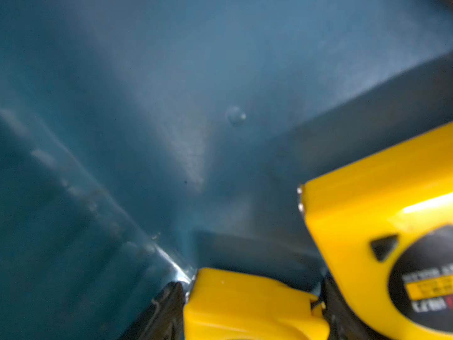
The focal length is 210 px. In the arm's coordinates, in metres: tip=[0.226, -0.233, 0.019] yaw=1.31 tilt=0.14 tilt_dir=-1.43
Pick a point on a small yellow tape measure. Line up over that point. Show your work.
Small yellow tape measure: pixel (254, 316)
Going straight down, the gripper lands at: (243, 288)
Offset right in the picture ≈ 0.006 m
Offset up in the picture ≈ 0.011 m (as if seen from straight overhead; perspective puts the point's pixel below the landing spot)
Picture right, in the arm's axes = (cos(yaw), sin(yaw)) = (cos(1.31), sin(1.31)) = (0.258, 0.966)
Picture up, in the arm's axes = (-sin(yaw), cos(yaw)) = (-0.966, 0.258)
Move = offset right · picture right + offset up · picture up = 0.006 · (0.258, 0.966) + 0.011 · (-0.966, 0.258) = (-0.009, 0.009) m
Target = tip + move = (0.226, -0.233) + (-0.009, 0.009) = (0.217, -0.224) m
Distance to move = √((-0.009)² + 0.009²) = 0.013 m
Lined up before moving (within 0.02 m)? 0.013 < 0.02, so yes
